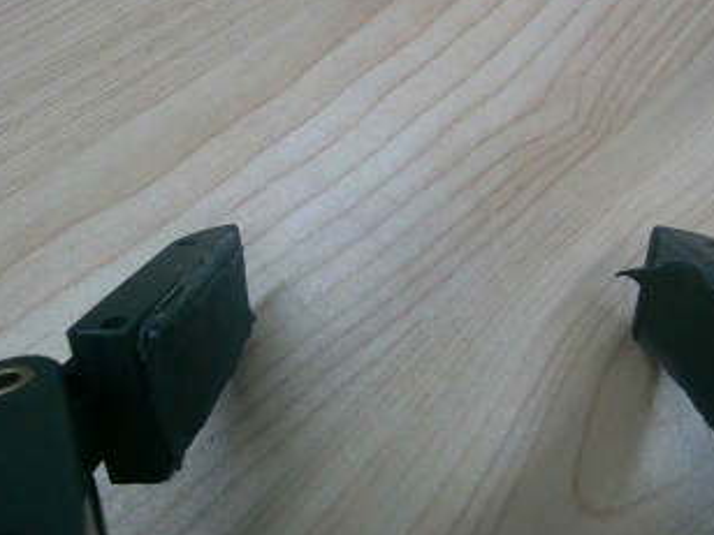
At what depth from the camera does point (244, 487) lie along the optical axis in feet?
0.301

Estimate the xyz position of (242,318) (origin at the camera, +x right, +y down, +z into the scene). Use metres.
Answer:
(-0.021, 0.010, 0.097)

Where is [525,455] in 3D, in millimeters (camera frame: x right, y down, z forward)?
(31, 34, 90)

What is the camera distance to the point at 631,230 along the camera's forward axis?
0.106 m

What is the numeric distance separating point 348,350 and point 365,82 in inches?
2.76

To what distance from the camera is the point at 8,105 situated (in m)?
0.133

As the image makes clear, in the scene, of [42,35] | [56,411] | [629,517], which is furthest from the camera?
[42,35]

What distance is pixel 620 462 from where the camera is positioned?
8.7 centimetres

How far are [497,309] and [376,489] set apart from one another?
42mm

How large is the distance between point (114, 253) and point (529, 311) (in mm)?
89

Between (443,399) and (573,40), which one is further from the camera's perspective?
(573,40)

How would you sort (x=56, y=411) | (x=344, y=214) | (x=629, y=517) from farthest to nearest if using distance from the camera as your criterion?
(x=344, y=214)
(x=629, y=517)
(x=56, y=411)

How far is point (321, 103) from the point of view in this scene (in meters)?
0.127

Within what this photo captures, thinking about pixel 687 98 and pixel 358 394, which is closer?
pixel 358 394

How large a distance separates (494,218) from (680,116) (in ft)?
0.187

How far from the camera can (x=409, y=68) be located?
0.130 m

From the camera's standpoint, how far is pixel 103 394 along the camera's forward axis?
66 millimetres

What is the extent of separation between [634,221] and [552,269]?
0.023 m

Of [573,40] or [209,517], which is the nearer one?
[209,517]

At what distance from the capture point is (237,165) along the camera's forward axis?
121 mm

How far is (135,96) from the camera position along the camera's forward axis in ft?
0.432

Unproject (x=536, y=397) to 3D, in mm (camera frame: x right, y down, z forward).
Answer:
(35, 25, 93)

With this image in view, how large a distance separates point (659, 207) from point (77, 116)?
0.141 metres
